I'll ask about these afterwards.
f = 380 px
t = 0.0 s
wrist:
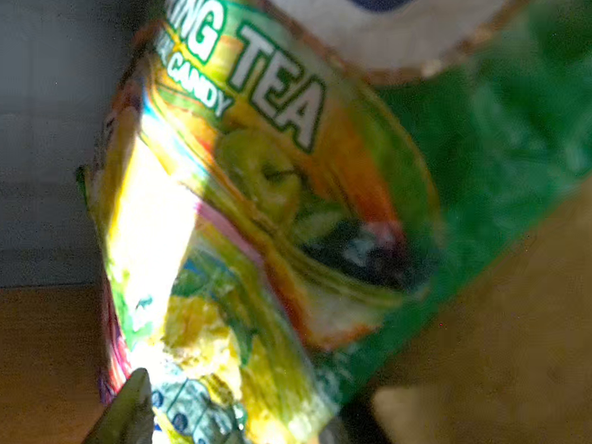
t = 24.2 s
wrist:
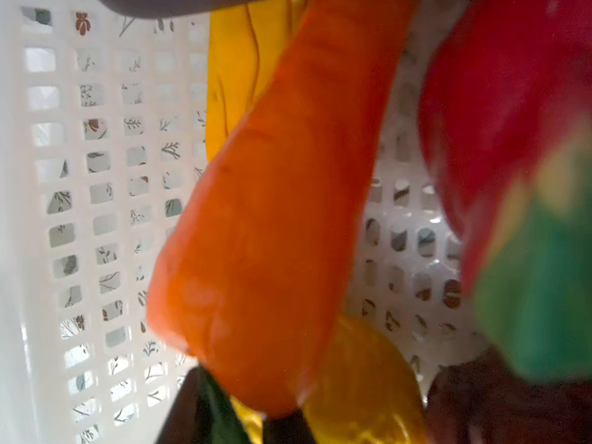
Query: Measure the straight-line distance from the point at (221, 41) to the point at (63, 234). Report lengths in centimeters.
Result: About 7.9 centimetres.
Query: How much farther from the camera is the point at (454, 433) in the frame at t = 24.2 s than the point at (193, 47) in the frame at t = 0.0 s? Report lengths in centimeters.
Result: 3.5 centimetres.
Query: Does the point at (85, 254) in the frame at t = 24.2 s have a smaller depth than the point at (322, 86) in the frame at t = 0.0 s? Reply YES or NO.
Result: NO.
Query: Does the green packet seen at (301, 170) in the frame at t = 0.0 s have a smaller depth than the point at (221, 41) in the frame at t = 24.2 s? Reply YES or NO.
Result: YES.
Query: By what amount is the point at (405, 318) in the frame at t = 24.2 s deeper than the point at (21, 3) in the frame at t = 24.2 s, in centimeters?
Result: About 7.1 centimetres.
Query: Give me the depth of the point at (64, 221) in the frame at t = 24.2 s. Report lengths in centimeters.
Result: About 11.5 centimetres.
